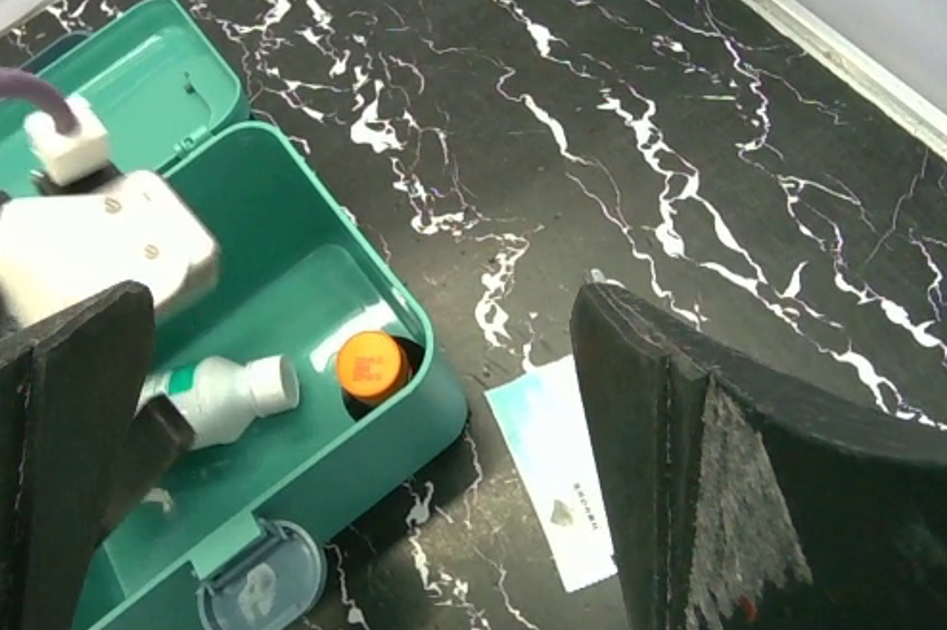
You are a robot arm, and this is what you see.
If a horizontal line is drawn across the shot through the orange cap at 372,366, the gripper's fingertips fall above it.
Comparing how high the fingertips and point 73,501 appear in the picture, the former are higher.
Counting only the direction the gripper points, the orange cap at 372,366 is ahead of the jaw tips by 7 centimetres.
